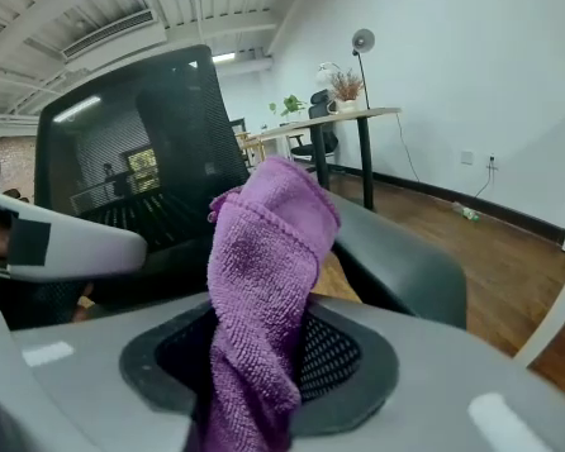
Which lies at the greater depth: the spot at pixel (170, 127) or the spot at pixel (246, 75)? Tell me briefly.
Looks like the spot at pixel (246, 75).
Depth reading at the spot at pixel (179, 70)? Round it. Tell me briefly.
The spot at pixel (179, 70) sits about 1 foot away.
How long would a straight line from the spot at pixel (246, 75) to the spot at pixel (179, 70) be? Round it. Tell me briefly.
roughly 16 feet
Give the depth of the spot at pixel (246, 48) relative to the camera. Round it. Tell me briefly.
Estimated at 11 feet.
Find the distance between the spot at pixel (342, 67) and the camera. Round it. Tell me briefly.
Estimated at 6 feet.
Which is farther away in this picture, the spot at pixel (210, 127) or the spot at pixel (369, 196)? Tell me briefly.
The spot at pixel (369, 196) is the more distant one.
